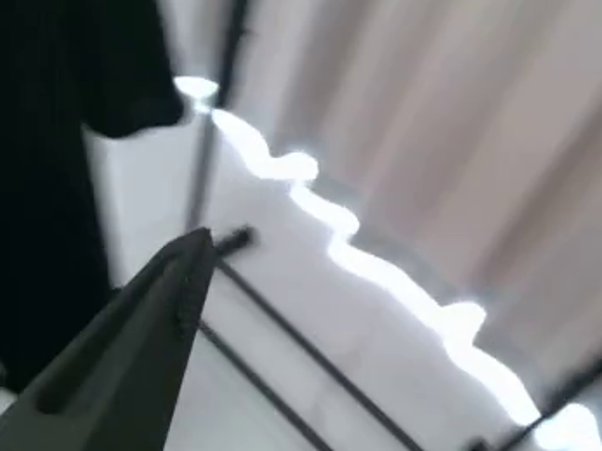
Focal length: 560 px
> Camera distance of the point at (521, 7)? Give it in metres. Leave out the unit.
1.034
> Depth check: which is nearer the camera, the point at (455, 203) or the point at (274, 411)?
point at (274, 411)
> Where along the depth axis is the point at (583, 156), counting from the camera? Give it in metres. Leave out the unit.
1.049
> Work out how far the point at (474, 7) is from the camera's viewpoint. Give it in metres. Leave out the unit.
1.113
